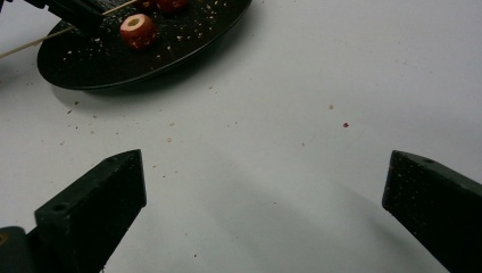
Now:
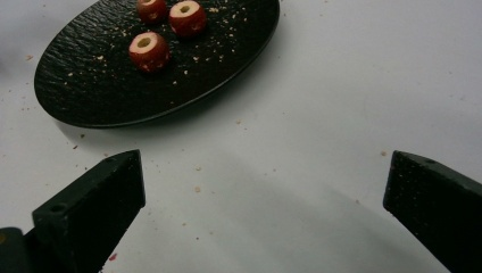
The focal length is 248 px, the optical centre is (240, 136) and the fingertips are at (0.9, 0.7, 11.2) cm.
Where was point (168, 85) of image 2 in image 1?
[152, 58]
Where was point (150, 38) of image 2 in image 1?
[139, 19]
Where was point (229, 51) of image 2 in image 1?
[207, 30]
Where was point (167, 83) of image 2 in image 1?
[152, 57]
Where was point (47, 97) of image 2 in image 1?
[46, 68]
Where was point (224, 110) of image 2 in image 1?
[200, 79]
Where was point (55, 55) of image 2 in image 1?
[57, 37]
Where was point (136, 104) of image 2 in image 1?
[123, 72]
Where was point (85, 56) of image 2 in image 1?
[84, 38]
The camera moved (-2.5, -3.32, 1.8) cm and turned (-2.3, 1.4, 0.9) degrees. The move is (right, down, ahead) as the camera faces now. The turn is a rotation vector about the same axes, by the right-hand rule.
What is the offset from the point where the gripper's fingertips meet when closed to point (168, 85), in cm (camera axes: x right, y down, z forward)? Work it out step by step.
In image 1: (152, 58)
Lens distortion: small
Corrected for the turn = (152, 58) rotated by (2.3, -1.4, -0.9) degrees = (143, 48)
Disparity in y = 48 - 85 = -37 px
Pixels from centre = 48 - 136 = -88 px
Depth = (focal length * move down - pixels from centre * move ahead) / disparity = (248 * (-3.32) - (-88) * 1.8) / (-37) = (-823.36 - (-158.4)) / (-37) = -664.96 / (-37) = 18.0 cm
Right of the camera = (x - centre x) * depth / focal length = (168 - 240) * 18.0 / 248 = -5.2 cm
Down from the camera = (y - centre y) * depth / focal length = (85 - 136) * 18.0 / 248 = -3.7 cm
From the fingertips = (right, down, depth) - fingertips = (-5.2, -3.7, 18.0) - (0.9, 0.7, 11.2) = (-6.1, -4.4, 6.8) cm
If I closed now, would that point be between the fingertips? no
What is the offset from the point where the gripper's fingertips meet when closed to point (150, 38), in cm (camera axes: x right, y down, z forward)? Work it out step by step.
In image 1: (139, 19)
Lens distortion: small
Corrected for the turn = (139, 19) rotated by (2.3, -1.4, -0.9) degrees = (128, 7)
Disparity in y = 7 - 38 = -31 px
Pixels from centre = 7 - 136 = -129 px
Depth = (focal length * move down - pixels from centre * move ahead) / disparity = (248 * (-3.32) - (-129) * 1.8) / (-31) = (-823.36 - (-232.2)) / (-31) = -591.16 / (-31) = 19.1 cm
Right of the camera = (x - centre x) * depth / focal length = (150 - 240) * 19.1 / 248 = -6.9 cm
Down from the camera = (y - centre y) * depth / focal length = (38 - 136) * 19.1 / 248 = -7.5 cm
From the fingertips = (right, down, depth) - fingertips = (-6.9, -7.5, 19.1) - (0.9, 0.7, 11.2) = (-7.8, -8.2, 7.9) cm
If I closed now, would that point be between the fingertips? no
